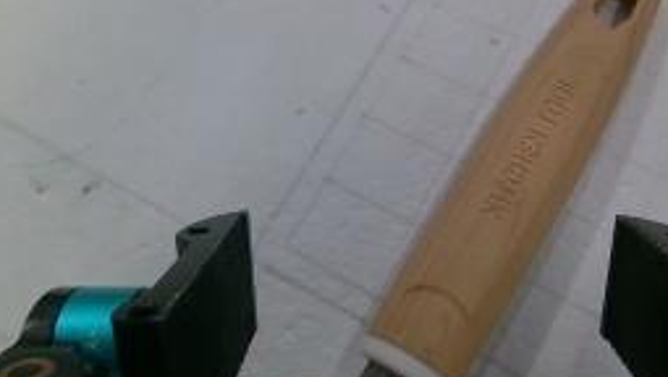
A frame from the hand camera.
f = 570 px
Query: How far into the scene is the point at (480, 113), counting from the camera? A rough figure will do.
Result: 14 centimetres
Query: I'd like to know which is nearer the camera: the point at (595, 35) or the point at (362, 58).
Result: The point at (595, 35)
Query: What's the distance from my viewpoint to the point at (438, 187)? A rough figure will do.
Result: 14 centimetres
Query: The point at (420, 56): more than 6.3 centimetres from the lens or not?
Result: Yes
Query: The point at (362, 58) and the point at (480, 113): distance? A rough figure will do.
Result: 3 centimetres
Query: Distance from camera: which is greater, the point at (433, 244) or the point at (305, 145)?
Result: The point at (305, 145)
